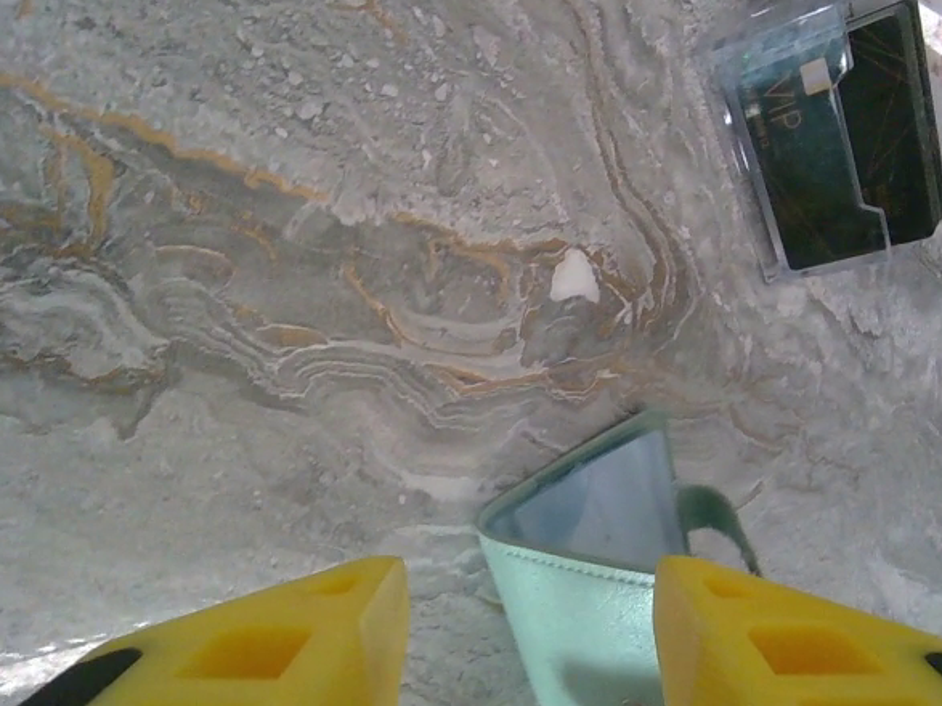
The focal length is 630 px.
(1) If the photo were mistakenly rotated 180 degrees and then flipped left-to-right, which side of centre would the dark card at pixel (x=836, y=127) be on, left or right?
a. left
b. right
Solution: b
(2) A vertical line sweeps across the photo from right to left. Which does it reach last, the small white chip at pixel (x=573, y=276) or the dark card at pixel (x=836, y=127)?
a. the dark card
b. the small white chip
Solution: b
